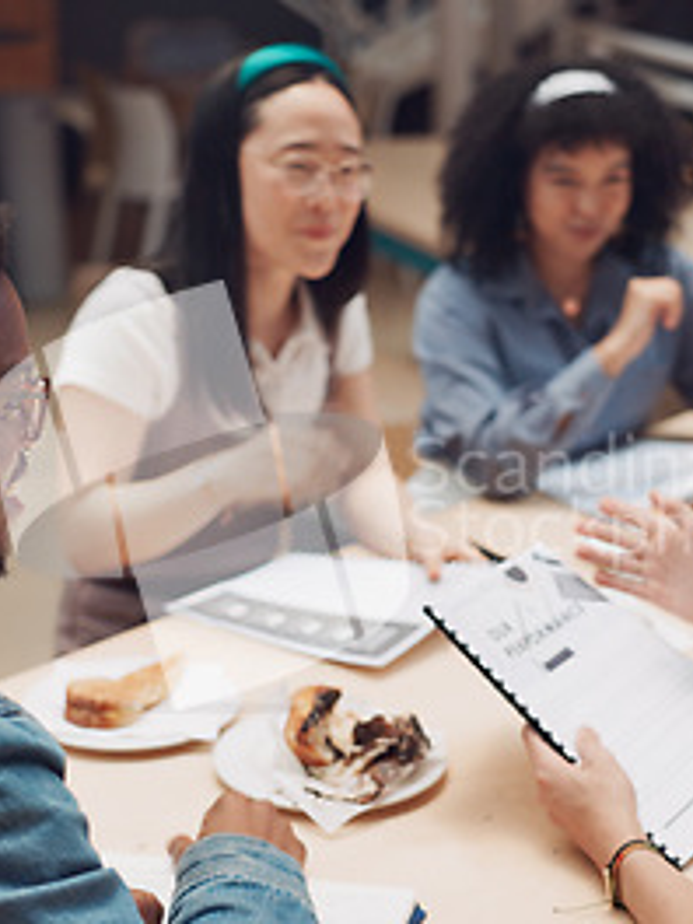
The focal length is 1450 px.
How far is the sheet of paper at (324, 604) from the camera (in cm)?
165.7
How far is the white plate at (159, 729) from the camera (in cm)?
145.3
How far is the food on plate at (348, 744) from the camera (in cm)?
132.6
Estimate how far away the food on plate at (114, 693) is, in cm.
143.1
